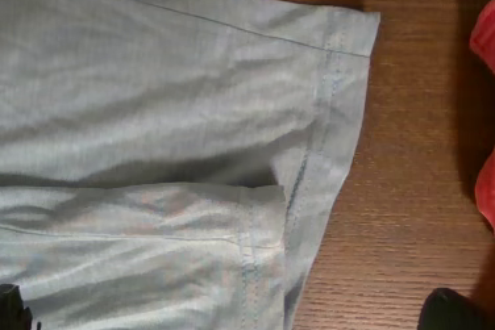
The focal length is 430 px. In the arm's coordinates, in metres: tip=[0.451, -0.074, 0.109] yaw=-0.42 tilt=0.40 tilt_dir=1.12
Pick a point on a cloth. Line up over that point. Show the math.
Cloth: at (84, 118)
Going straight down, the gripper lands at: (220, 219)
Error right in the picture: about -0.066 m
Error up in the picture: about 0.047 m
Picture right, in the arm's axes = (cos(yaw), sin(yaw)) = (cos(-0.42), sin(-0.42)) = (0.913, -0.408)
Picture up, in the arm's axes = (-sin(yaw), cos(yaw)) = (0.408, 0.913)
Move = error right * picture right + error up * picture up = -0.066 * (0.913, -0.408) + 0.047 * (0.408, 0.913) = (-0.041, 0.070) m
Target = tip + move = (0.451, -0.074) + (-0.041, 0.070) = (0.410, -0.004) m
Length of the move = sqrt((-0.041)^2 + 0.070^2) = 0.081 m
Lined up to begin with (within 0.02 m)? 0.081 >= 0.02, so no
